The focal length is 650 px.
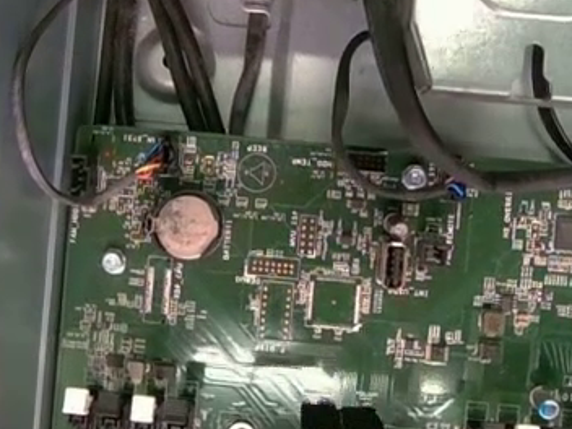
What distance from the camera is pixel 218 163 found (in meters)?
0.21

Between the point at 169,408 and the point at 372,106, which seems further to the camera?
the point at 372,106

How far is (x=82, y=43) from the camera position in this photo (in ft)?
0.68

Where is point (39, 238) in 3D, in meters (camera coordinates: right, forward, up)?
(-0.075, 0.197, -0.007)

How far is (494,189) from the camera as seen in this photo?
0.631 feet

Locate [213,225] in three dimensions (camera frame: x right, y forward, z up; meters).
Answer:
(-0.023, 0.203, -0.003)

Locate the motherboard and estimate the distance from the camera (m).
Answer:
(307, 251), 0.209 m

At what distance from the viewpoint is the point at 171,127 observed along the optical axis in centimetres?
22.5

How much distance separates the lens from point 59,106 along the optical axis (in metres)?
0.20

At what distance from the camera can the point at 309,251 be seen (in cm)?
20.9

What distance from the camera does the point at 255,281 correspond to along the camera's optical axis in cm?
21.1

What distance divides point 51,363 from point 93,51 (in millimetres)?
104

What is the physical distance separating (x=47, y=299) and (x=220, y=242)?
57 millimetres

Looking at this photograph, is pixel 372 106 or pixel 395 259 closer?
pixel 395 259

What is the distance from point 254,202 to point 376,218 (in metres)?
0.04

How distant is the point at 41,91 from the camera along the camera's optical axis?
0.605 feet

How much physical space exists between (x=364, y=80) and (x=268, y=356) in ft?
0.32
